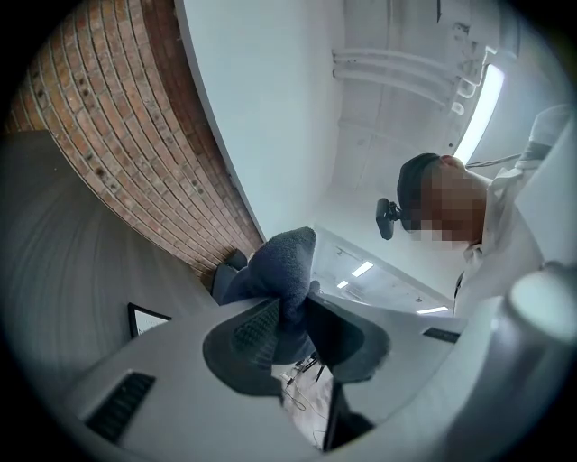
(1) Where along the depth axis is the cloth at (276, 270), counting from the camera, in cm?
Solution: That's 9.7cm.
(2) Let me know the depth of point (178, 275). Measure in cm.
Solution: 61.2cm from the camera.
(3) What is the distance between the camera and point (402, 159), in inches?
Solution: 55.0in.
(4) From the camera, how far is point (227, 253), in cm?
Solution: Roughly 124.4cm from the viewpoint.
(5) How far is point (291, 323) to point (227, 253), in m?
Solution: I'd say 1.315m.
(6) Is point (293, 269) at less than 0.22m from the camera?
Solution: Yes
